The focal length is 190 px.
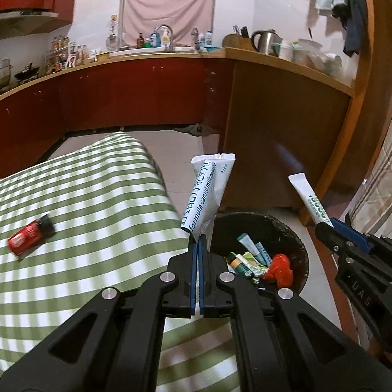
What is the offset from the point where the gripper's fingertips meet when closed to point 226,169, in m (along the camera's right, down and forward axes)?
(0.025, -0.057, 0.028)

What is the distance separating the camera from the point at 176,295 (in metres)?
0.072

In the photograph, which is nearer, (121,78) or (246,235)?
(246,235)

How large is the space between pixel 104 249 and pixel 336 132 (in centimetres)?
90.9

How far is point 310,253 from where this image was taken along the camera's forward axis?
0.803 m

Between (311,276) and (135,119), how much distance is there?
185.2cm

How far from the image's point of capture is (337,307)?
0.560 metres

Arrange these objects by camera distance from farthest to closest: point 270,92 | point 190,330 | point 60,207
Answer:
point 270,92 > point 60,207 > point 190,330

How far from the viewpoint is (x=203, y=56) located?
1.195 m

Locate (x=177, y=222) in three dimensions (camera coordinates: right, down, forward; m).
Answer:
(-0.021, 0.030, 0.213)

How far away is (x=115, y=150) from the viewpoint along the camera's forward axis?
315 millimetres

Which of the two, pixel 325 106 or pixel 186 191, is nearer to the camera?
pixel 325 106

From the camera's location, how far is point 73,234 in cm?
17.7

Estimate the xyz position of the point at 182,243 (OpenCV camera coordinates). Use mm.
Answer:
(-14, 49, 188)

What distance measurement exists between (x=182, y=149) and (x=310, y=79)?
1112 mm

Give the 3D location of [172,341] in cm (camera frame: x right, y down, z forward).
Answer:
(-1.9, 11.2, 11.0)

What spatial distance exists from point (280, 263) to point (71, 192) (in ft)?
1.249

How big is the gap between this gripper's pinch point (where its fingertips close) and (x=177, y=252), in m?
0.054

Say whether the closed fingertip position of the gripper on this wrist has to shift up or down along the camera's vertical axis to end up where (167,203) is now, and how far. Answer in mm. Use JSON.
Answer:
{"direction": "up", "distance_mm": 25}

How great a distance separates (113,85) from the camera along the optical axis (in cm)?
135.6

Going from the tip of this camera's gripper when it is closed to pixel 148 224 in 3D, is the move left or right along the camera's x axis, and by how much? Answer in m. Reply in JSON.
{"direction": "left", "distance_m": 0.052}

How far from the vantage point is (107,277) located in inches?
5.82

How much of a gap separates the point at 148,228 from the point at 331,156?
88.1 centimetres

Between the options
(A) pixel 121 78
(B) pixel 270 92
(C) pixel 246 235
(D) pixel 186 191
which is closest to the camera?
(C) pixel 246 235

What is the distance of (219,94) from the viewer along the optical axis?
0.734 m

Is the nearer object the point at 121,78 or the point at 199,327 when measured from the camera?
the point at 199,327

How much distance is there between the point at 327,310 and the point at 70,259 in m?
0.949
